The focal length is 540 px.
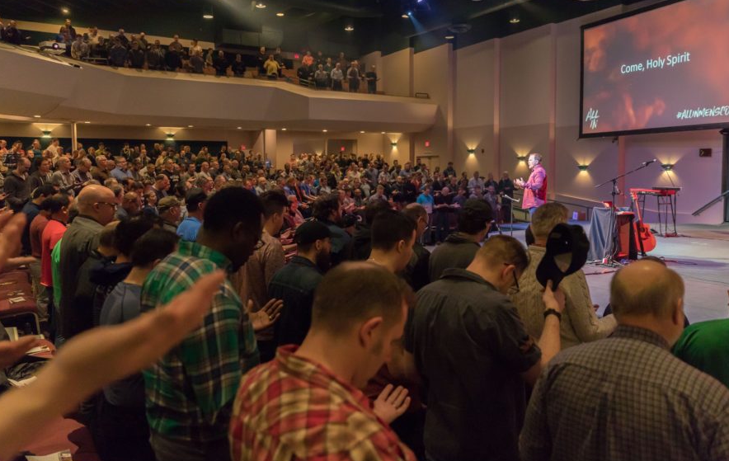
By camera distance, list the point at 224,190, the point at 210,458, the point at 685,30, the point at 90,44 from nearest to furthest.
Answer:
the point at 210,458 < the point at 224,190 < the point at 685,30 < the point at 90,44

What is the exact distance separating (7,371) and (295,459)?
3283 millimetres

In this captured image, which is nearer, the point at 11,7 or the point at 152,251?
the point at 152,251

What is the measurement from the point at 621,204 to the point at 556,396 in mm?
15414

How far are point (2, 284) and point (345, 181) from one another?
9292mm

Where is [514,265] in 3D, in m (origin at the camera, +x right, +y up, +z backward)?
(0.58, -0.14, -2.10)

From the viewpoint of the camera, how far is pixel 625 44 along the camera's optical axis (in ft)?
44.0

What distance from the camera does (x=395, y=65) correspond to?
23070 millimetres

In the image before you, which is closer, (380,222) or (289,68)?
(380,222)

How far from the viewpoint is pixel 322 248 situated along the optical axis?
2.99 metres

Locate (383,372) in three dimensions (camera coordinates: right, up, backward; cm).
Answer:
(8, -60, -229)

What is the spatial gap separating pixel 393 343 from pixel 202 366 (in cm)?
99

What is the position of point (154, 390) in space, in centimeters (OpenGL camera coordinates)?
(-63, -48, -159)

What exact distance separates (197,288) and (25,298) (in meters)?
4.83

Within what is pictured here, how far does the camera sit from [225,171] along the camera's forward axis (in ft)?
45.6

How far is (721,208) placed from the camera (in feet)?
43.2

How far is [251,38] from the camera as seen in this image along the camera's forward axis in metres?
22.8

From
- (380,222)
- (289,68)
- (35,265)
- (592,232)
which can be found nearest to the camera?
(380,222)

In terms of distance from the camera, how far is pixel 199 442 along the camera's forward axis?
4.98 ft

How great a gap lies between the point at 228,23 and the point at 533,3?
12.3 metres

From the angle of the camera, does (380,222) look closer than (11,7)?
Yes

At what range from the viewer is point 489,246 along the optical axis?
84.4 inches

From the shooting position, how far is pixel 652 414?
137cm
